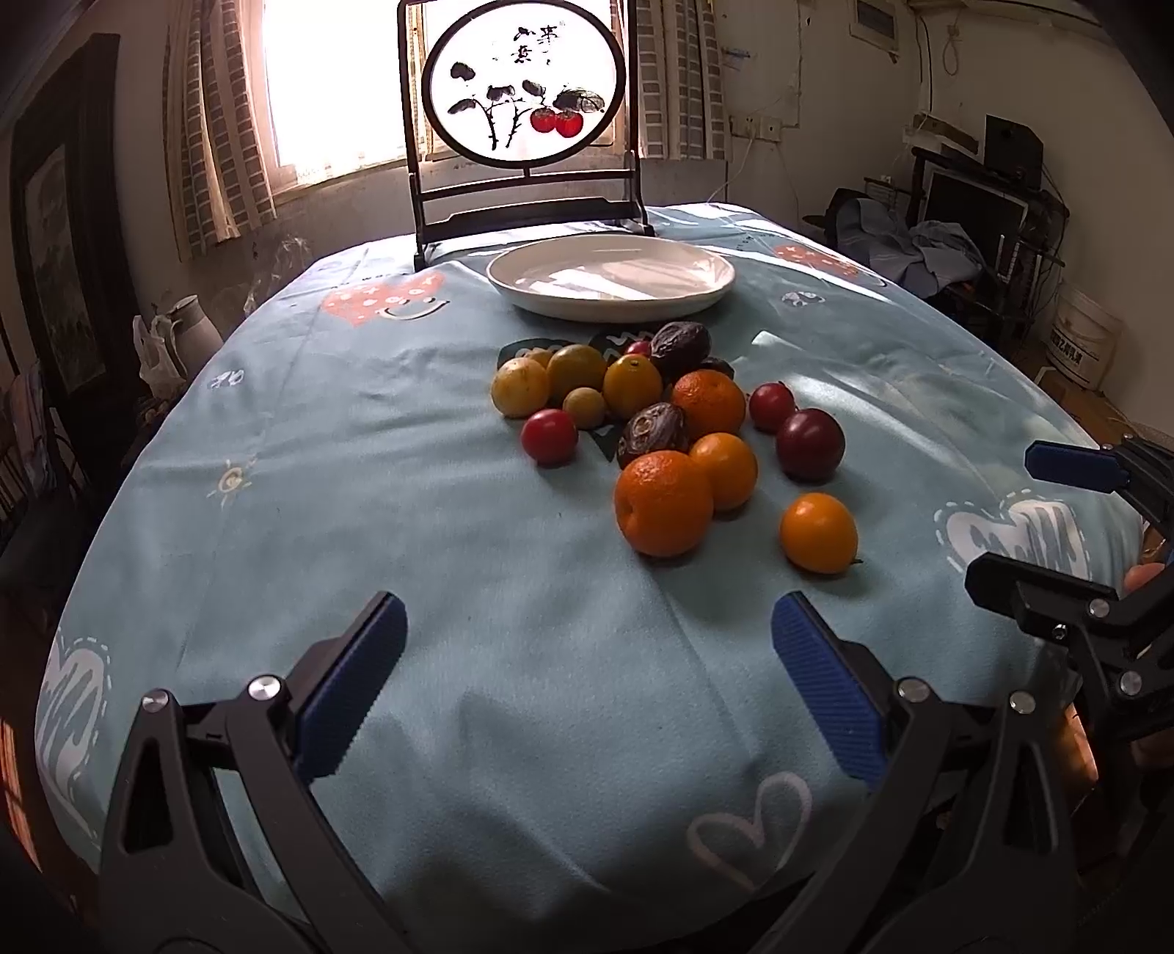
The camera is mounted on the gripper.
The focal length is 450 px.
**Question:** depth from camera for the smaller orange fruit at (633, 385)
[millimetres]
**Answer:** It's about 258 millimetres away.

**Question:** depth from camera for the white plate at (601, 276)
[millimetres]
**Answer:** It's about 470 millimetres away.

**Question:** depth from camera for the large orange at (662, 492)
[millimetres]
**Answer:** It's about 180 millimetres away.

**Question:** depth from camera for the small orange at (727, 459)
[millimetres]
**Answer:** It's about 202 millimetres away.

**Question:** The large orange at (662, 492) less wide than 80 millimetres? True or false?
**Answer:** true

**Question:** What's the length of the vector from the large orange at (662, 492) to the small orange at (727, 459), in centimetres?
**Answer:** 4.3 centimetres

